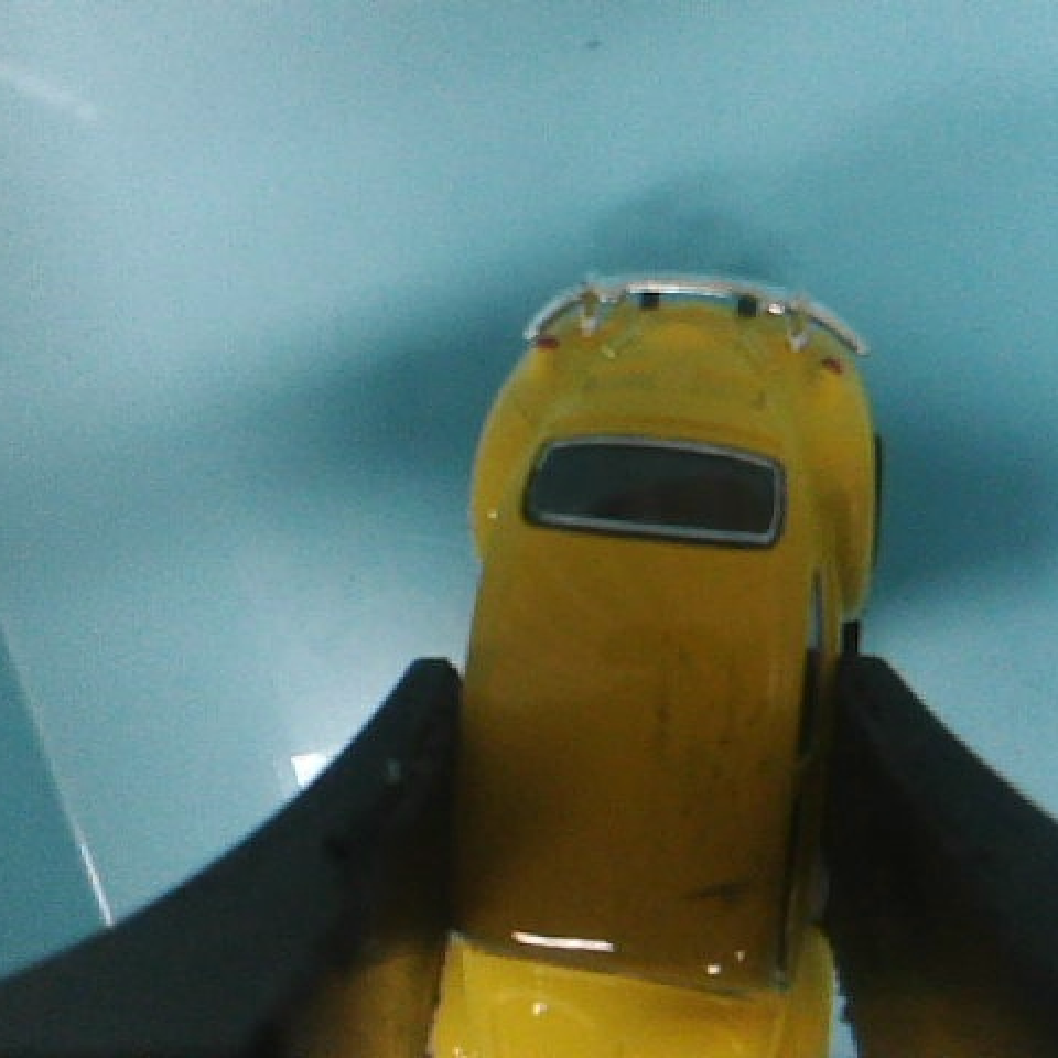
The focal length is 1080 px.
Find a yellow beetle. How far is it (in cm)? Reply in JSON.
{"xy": [675, 497], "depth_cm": 10.4}
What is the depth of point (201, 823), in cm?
16.7
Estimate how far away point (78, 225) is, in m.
0.157
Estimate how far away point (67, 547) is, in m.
0.162
